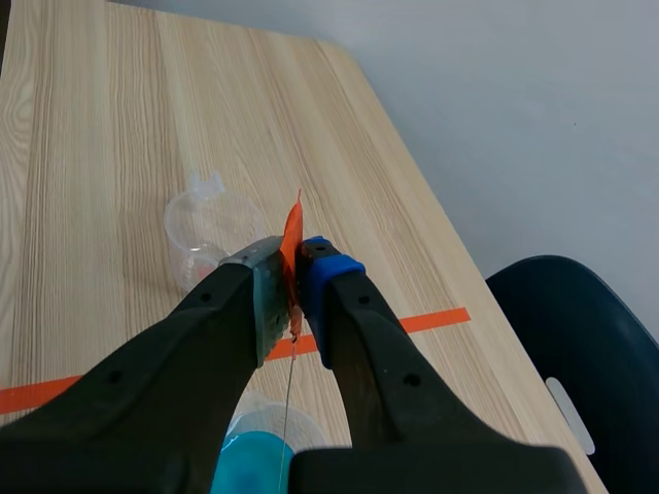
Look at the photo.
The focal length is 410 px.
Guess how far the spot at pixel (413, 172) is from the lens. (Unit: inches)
27.4 inches
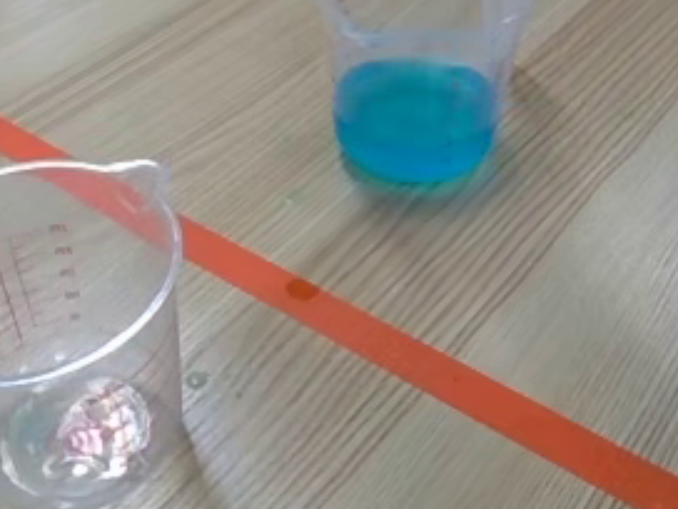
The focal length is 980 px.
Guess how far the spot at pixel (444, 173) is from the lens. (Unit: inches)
17.4 inches
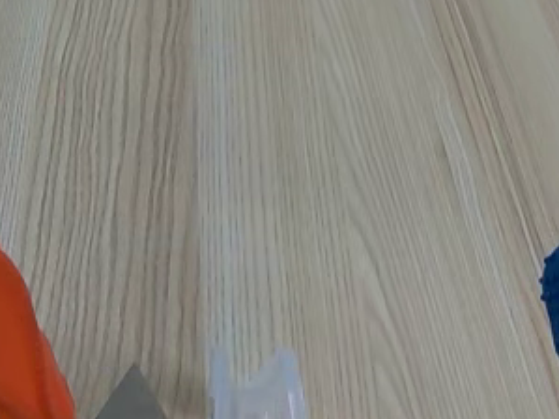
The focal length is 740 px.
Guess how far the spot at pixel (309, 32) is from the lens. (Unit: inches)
18.0 inches
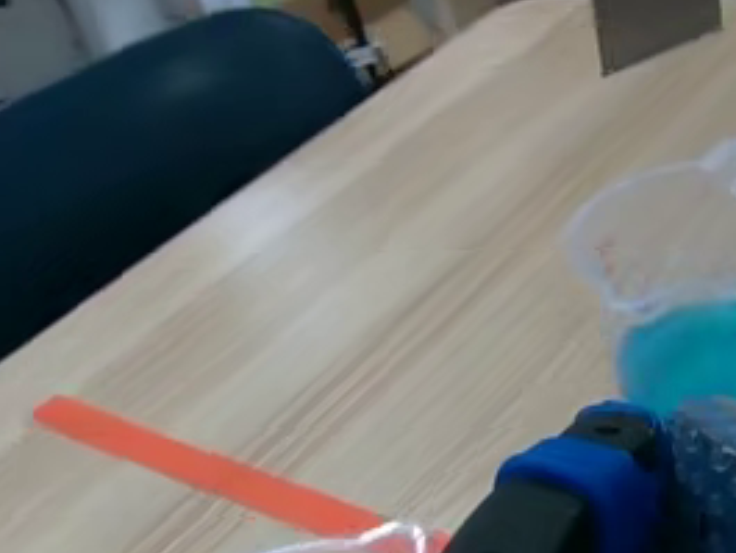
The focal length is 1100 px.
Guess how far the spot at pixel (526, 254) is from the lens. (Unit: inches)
22.4 inches
